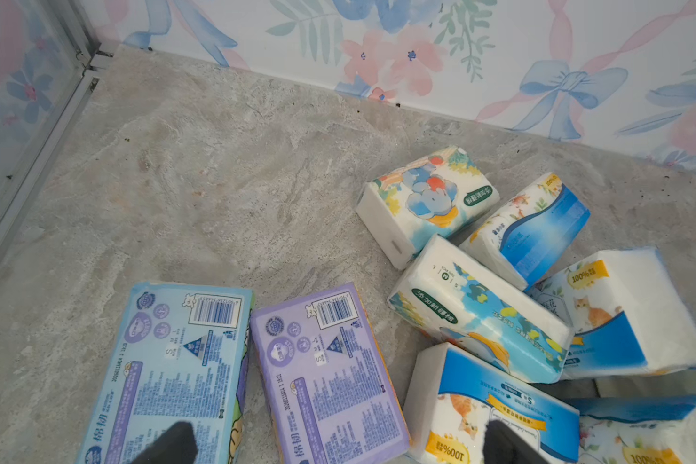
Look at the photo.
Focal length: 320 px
<question>how far in front of the tool tip is the light blue pack at 169,382, along the approach
(A) 6.9 centimetres
(B) 10.3 centimetres</question>
<answer>B</answer>
<question>how far in front of the tool tip is the lavender pack at 325,387, along the approach
(A) 21.7 centimetres
(B) 40.1 centimetres
(C) 11.7 centimetres
(D) 6.3 centimetres</question>
<answer>C</answer>
<question>Should the jaws be shifted right to match up with the light blue pack at 169,382?
(A) No
(B) Yes</question>
<answer>A</answer>
<question>Side offset from my fingertips to the lavender pack at 325,387 (centimeters)?</question>
<answer>1.2 centimetres left</answer>
